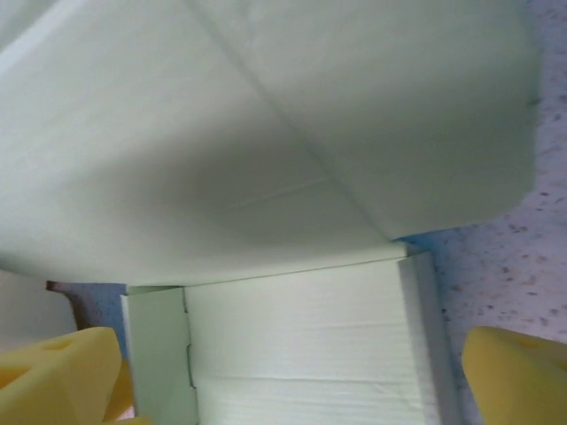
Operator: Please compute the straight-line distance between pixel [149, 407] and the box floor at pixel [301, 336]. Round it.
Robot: Roughly 9cm.
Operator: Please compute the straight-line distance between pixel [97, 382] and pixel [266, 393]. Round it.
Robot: Roughly 12cm.
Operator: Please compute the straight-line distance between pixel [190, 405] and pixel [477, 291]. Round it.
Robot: Roughly 17cm.
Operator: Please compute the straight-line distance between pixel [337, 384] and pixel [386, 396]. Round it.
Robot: Roughly 2cm.
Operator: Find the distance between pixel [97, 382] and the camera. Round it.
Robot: Estimated at 8cm.
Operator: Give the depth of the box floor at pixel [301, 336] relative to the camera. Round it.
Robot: I'd estimate 18cm.
